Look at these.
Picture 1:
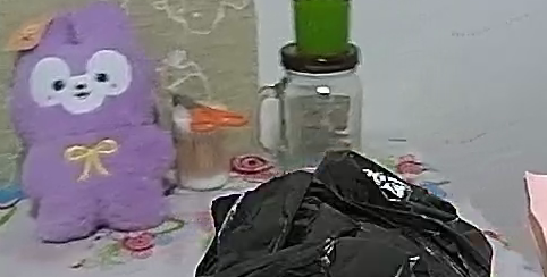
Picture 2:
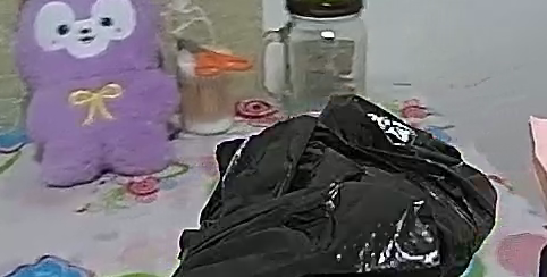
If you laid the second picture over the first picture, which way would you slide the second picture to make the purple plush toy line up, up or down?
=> down
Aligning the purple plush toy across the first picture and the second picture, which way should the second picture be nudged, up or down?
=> down
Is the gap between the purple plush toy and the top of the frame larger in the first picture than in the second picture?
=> yes
